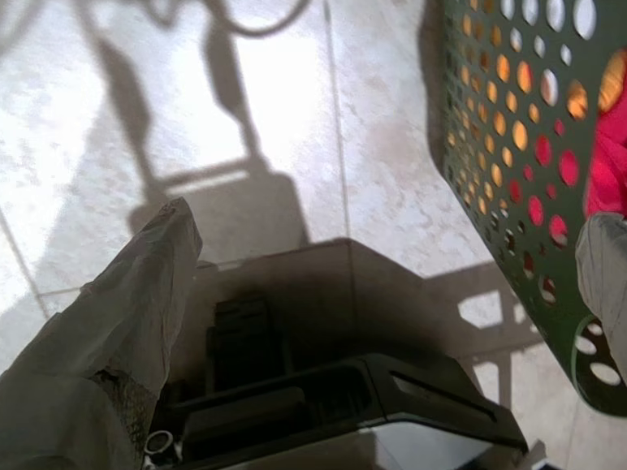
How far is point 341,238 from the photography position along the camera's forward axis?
64.6 cm

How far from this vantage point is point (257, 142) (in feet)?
1.91

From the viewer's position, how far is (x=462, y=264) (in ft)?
2.27

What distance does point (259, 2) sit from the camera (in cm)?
52.8

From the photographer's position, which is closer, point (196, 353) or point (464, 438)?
point (464, 438)

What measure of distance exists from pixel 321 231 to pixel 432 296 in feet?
0.62

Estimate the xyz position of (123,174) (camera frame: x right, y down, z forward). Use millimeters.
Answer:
(-200, -64, 569)

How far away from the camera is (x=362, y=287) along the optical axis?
2.231 ft

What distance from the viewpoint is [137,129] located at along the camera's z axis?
0.55m

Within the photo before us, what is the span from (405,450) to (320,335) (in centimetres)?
28.1

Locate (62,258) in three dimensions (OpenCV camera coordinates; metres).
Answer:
(-0.276, 0.026, 0.592)

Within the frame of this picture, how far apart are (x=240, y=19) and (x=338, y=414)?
386 mm

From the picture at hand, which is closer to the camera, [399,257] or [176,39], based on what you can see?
[176,39]

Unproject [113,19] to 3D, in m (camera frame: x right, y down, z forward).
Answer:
(-0.187, -0.201, 0.510)

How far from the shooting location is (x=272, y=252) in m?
0.64

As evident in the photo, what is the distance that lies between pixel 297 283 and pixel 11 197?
1.057ft

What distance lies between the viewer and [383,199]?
0.64m

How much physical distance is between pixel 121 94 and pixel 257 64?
13.9 cm

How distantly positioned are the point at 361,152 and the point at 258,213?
138mm

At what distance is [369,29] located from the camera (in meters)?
0.56
